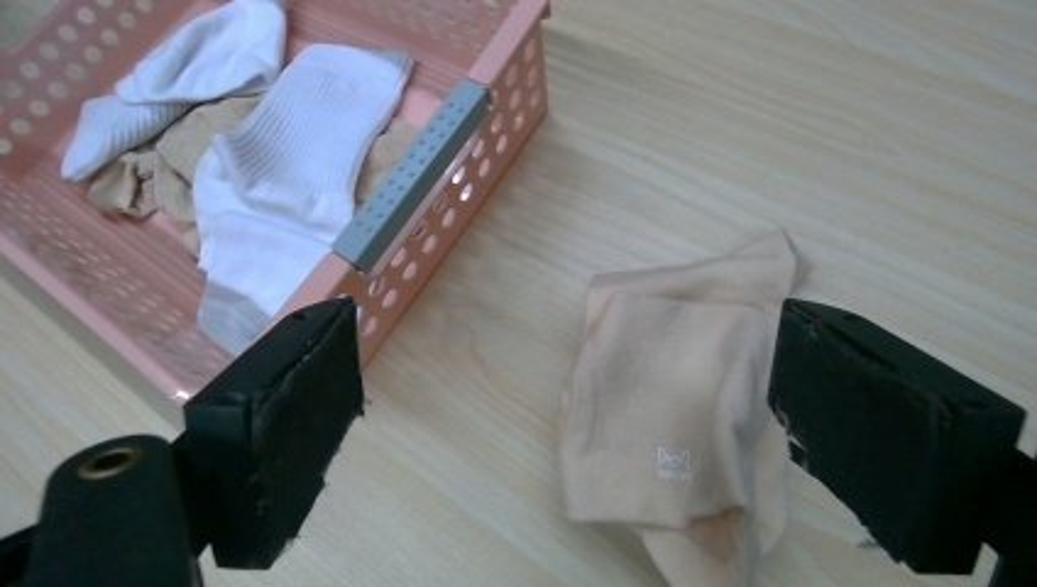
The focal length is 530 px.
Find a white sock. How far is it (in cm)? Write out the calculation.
Location: (280, 167)
Endpoints: (203, 293), (371, 51)
Size in the image = √((371 - 203)² + (293 - 51)²) = 295 px
Real size ≈ 15.9 cm
Depth = focal length × real size / size in the image = 530 × 15.9 / 295 = 28.6 cm
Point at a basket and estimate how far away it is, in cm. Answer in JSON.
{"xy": [108, 28], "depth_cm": 32.5}
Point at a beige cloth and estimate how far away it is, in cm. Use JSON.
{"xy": [676, 448], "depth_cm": 20.2}
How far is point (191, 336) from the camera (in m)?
0.226
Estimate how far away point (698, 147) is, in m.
0.261
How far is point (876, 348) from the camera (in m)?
0.073
